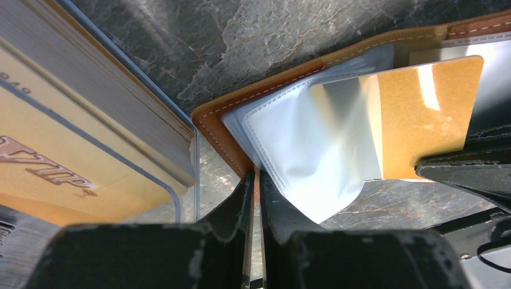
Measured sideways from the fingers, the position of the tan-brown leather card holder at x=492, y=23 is 8.1 centimeters to the right.
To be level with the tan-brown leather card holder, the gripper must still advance 0.7 centimeters.
